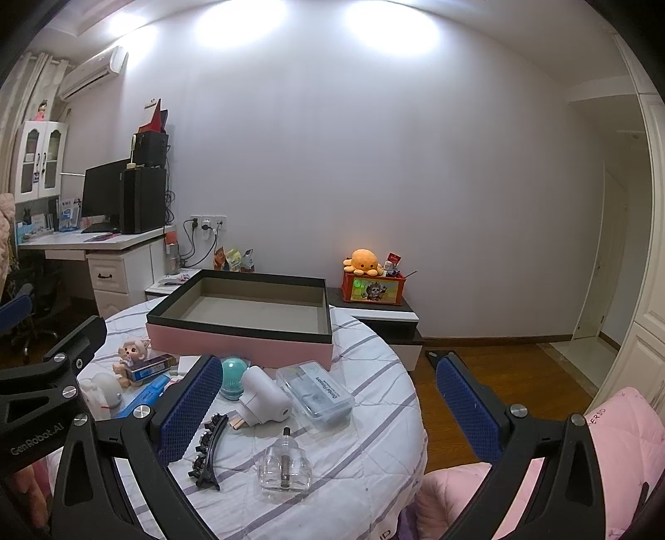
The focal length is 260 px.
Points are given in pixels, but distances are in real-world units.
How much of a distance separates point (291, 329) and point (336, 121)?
1308mm

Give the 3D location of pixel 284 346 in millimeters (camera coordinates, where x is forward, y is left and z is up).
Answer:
(330, 57, -82)

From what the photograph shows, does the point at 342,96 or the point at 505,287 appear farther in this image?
the point at 505,287

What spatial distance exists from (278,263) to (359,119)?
99.0 cm

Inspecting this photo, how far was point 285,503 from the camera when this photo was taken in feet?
0.503

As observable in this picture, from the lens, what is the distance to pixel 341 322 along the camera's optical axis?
19.03 inches

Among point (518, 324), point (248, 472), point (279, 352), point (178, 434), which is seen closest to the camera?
point (178, 434)

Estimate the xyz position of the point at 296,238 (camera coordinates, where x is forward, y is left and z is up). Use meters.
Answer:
(1.473, 0.180, 0.270)

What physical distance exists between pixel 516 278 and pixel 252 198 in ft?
6.528

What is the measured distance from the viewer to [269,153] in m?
1.303

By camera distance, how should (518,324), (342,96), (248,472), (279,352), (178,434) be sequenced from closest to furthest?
(178,434) → (248,472) → (279,352) → (342,96) → (518,324)

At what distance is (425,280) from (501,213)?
2.517 ft

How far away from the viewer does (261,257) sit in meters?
1.498

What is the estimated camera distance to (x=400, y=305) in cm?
141.5

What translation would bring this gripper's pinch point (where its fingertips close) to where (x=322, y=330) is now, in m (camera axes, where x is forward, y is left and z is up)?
(0.303, 0.010, -0.041)

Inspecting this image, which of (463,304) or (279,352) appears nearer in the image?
(279,352)

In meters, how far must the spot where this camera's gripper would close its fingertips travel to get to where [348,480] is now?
0.153

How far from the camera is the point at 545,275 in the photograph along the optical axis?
5.310 ft

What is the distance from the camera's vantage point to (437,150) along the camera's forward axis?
1.324 m

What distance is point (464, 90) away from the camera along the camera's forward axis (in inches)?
45.94

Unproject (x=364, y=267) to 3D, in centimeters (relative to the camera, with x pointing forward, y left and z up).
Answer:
(133.3, -19.4, 9.0)

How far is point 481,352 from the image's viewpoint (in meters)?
1.691

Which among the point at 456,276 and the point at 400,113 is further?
the point at 456,276

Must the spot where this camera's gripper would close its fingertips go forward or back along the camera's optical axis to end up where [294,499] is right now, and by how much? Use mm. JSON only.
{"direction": "forward", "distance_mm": 29}

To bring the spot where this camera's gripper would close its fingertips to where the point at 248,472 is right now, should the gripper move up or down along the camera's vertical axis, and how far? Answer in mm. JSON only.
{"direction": "down", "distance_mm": 134}

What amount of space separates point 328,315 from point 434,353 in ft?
4.988

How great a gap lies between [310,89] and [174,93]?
3.017 feet
